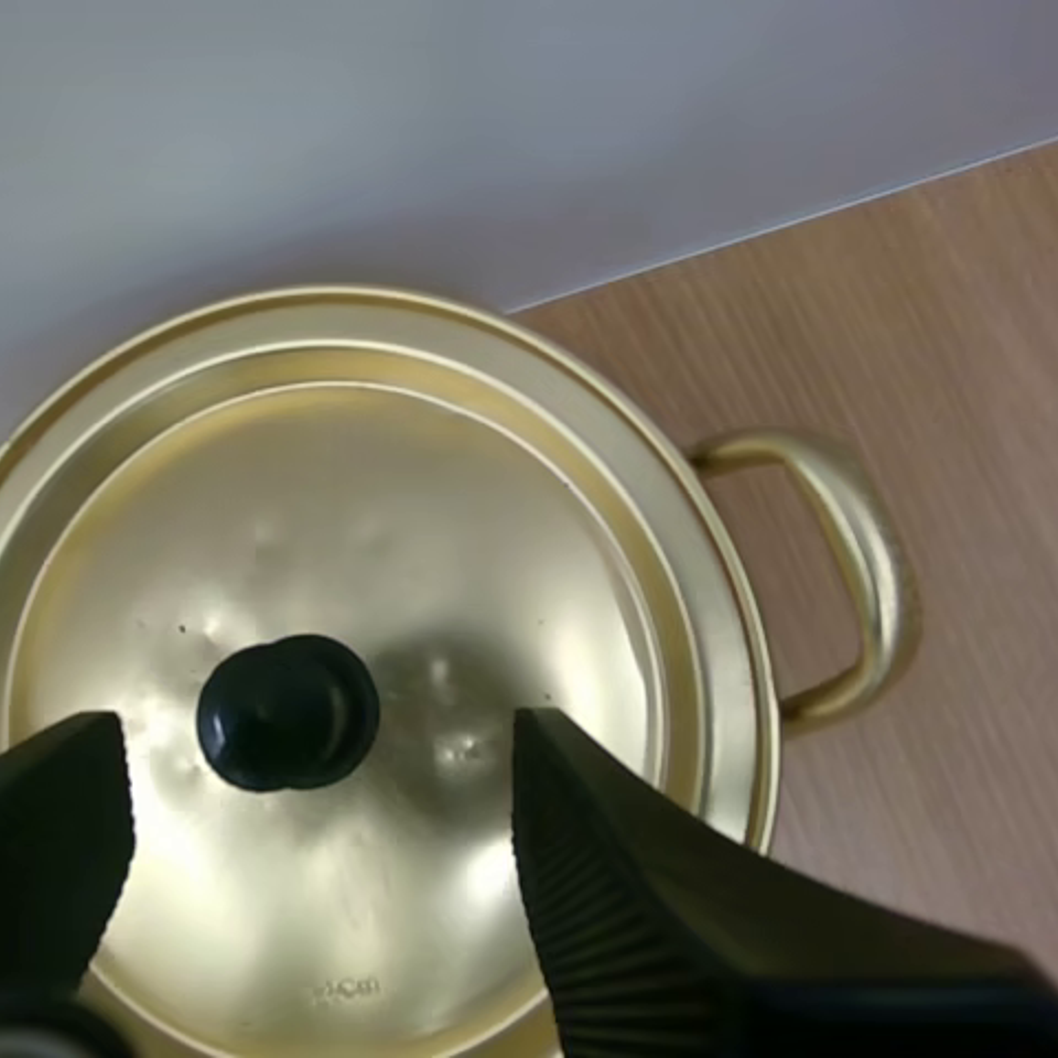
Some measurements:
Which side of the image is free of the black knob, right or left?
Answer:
right
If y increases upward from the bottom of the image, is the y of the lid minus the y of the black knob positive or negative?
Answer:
positive
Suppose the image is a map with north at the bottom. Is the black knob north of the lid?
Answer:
yes
